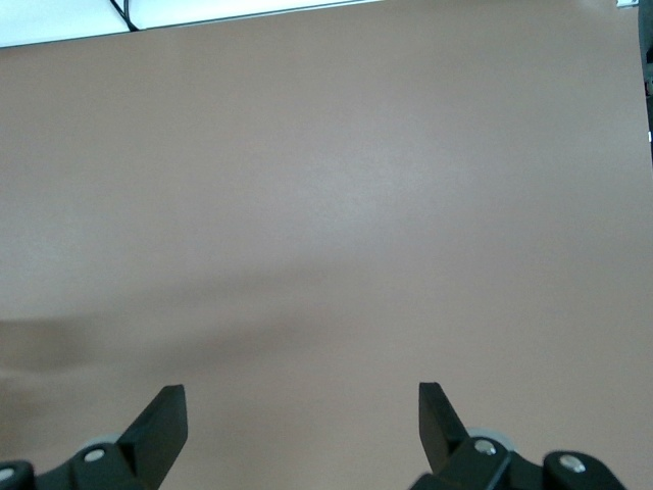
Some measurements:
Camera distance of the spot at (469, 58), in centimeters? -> Its depth is about 61.2 cm.
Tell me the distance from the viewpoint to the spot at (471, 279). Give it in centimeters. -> It's about 63.6 cm away.
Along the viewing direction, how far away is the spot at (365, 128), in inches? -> 24.1 in from the camera.
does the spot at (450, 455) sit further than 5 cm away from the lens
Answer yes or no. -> yes
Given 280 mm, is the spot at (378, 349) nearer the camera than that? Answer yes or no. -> no
